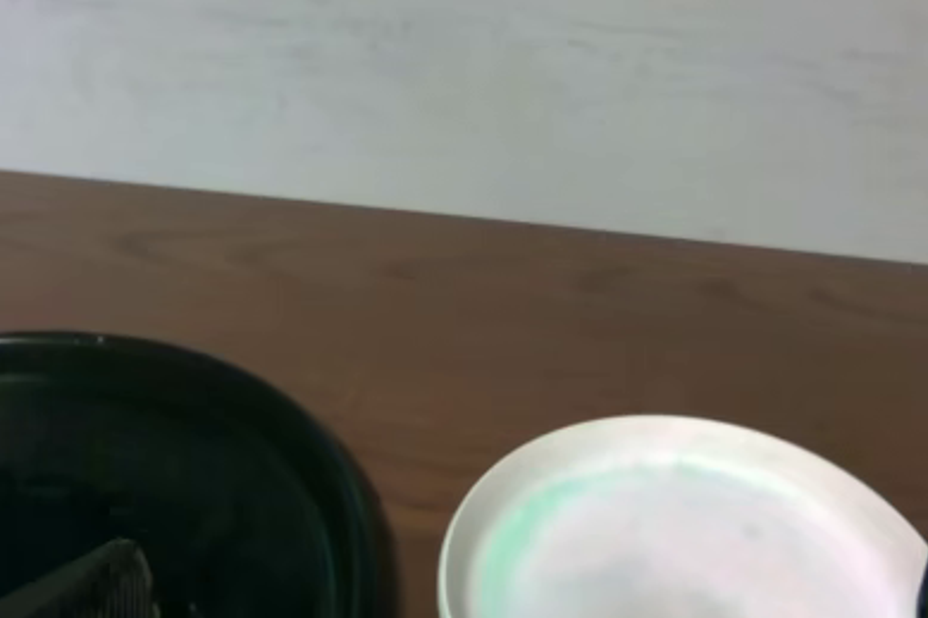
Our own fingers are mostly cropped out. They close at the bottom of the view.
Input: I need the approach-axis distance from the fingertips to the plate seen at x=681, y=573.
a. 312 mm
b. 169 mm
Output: b
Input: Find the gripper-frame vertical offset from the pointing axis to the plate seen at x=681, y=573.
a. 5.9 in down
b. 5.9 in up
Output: a
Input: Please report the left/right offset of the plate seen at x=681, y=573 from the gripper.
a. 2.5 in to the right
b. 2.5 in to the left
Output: a
